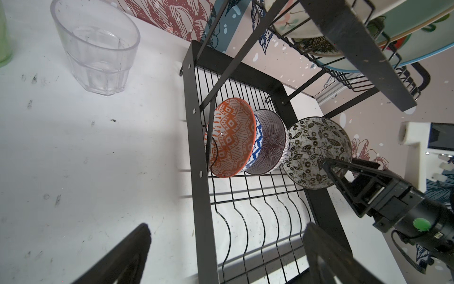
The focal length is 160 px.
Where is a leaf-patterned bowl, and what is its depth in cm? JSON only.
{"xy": [319, 138], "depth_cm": 30.5}
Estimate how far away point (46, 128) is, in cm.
19.0
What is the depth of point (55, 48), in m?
0.236
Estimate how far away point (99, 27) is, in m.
0.222
